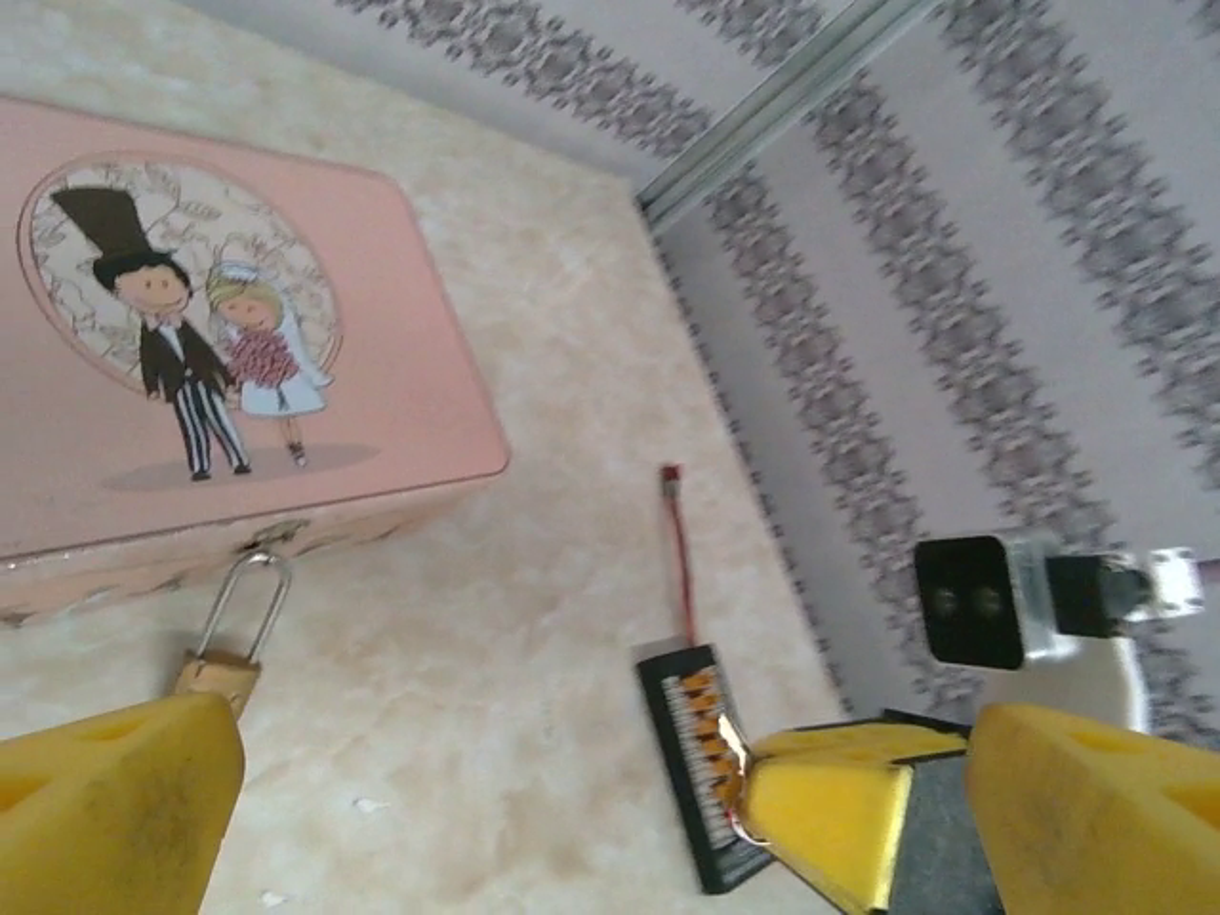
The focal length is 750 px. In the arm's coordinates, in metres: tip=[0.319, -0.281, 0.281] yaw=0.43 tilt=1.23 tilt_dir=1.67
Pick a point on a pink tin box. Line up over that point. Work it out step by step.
Pink tin box: at (382, 361)
Where the gripper would land: (58, 906)
Error right in the image: about 0.028 m
Error up in the image: about 0.212 m
Image right, in the arm's axes = (cos(yaw), sin(yaw)) = (cos(0.43), sin(0.43)) = (0.909, 0.417)
Image up, in the arm's axes = (-sin(yaw), cos(yaw)) = (-0.417, 0.909)
Move = error right * image right + error up * image up = 0.028 * (0.909, 0.417) + 0.212 * (-0.417, 0.909) = (-0.063, 0.204) m
Goal = tip + move = (0.319, -0.281) + (-0.063, 0.204) = (0.256, -0.077) m
Length of the move = sqrt((-0.063)^2 + 0.204^2) = 0.214 m
Lined up to begin with (within 0.02 m)? 0.214 >= 0.02, so no
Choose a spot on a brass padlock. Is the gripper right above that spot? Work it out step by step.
Brass padlock: at (225, 649)
Where the gripper would land: (58, 906)
Error right in the image: about 0.025 m
Error up in the image: about 0.098 m
Image right, in the arm's axes = (cos(yaw), sin(yaw)) = (cos(0.43), sin(0.43)) = (0.909, 0.417)
Image up, in the arm's axes = (-sin(yaw), cos(yaw)) = (-0.417, 0.909)
Move = error right * image right + error up * image up = 0.025 * (0.909, 0.417) + 0.098 * (-0.417, 0.909) = (-0.018, 0.100) m
Goal = tip + move = (0.319, -0.281) + (-0.018, 0.100) = (0.301, -0.181) m
Length of the move = sqrt((-0.018)^2 + 0.100^2) = 0.102 m
Lined up (within 0.02 m)? 0.102 >= 0.02, so no
